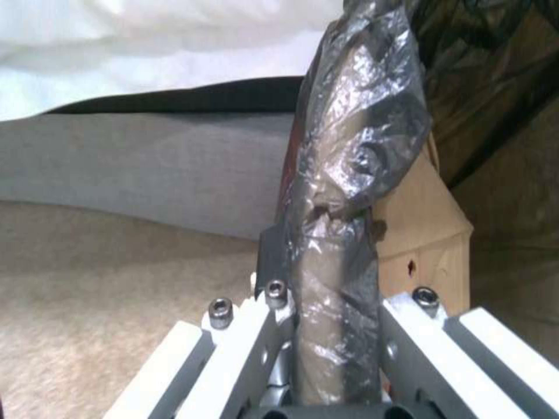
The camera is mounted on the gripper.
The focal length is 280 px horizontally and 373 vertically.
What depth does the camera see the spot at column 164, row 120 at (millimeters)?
~348 millimeters.
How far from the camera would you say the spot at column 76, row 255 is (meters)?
~0.45 meters.
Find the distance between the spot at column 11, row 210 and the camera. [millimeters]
~472 millimeters.
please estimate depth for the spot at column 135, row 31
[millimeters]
~207 millimeters.
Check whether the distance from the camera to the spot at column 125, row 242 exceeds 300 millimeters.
Yes.
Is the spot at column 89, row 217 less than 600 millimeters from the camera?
Yes.
